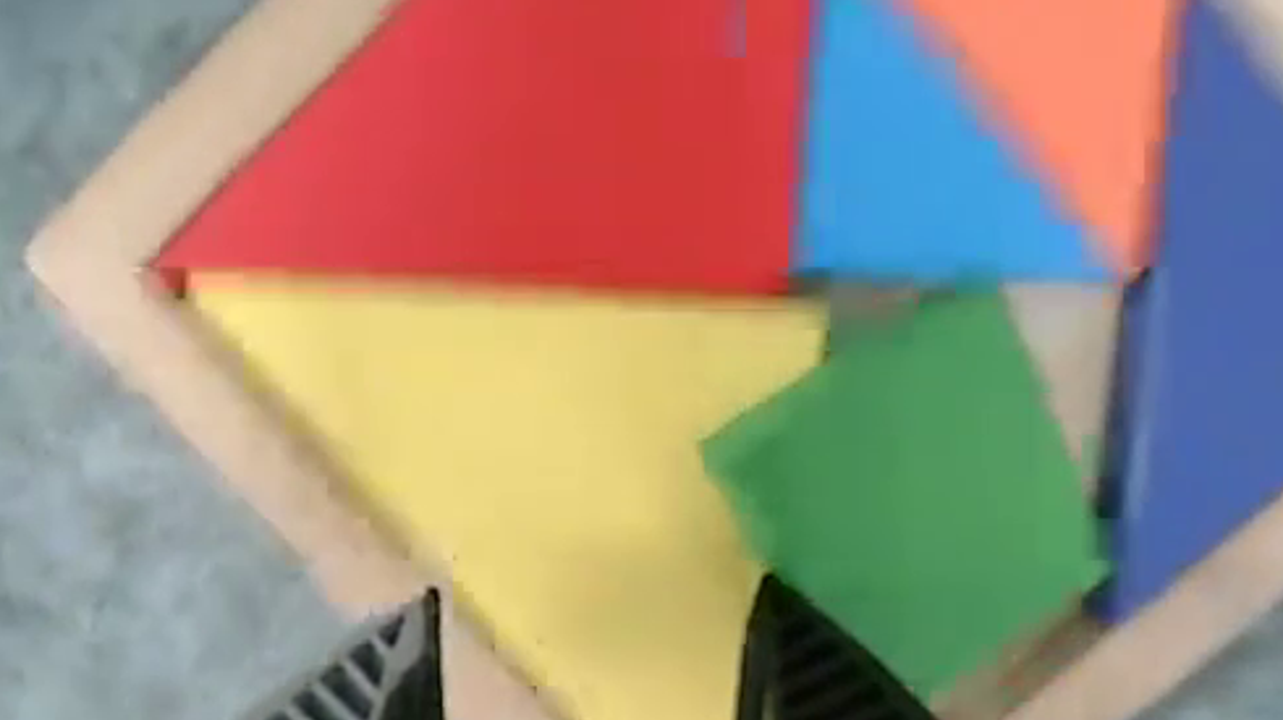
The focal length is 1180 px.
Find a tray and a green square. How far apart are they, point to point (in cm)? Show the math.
Tray: at (108, 263), depth: about 11.9 cm
Green square: at (920, 490), depth: about 11.9 cm
Difference across the image: about 8.5 cm
Depth difference = 11.9 - 11.9 = 0.0 cm
Total distance = sqrt(difference across the image^2 + depth difference^2) = sqrt(8.5^2 + 0.0^2) = 8.5 cm
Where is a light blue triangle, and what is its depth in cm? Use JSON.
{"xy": [920, 150], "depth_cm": 11.2}
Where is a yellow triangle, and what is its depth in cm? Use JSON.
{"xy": [514, 425], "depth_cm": 12.2}
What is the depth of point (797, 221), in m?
0.114
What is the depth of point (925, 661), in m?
0.124
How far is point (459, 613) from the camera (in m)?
0.129
